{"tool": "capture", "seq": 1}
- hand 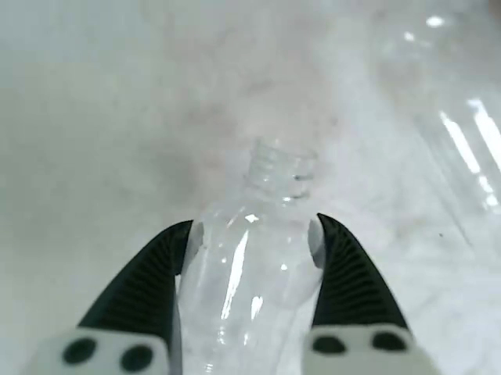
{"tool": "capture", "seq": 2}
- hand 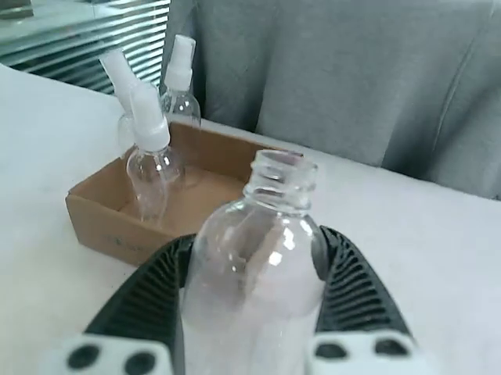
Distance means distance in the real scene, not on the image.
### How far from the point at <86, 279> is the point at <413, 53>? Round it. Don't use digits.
Thirty-seven centimetres

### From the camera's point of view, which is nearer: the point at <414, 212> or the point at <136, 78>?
The point at <136, 78>

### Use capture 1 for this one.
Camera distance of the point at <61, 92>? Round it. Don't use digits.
Twelve centimetres

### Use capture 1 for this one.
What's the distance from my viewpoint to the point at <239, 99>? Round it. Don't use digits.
Twelve centimetres

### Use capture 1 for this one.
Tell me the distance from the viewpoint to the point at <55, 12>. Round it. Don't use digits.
Eleven centimetres

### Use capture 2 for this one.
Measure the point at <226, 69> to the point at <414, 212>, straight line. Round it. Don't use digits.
Thirty-one centimetres

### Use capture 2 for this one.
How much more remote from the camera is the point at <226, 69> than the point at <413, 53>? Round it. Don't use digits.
Thirteen centimetres

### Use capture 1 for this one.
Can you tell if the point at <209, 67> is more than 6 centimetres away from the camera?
Yes

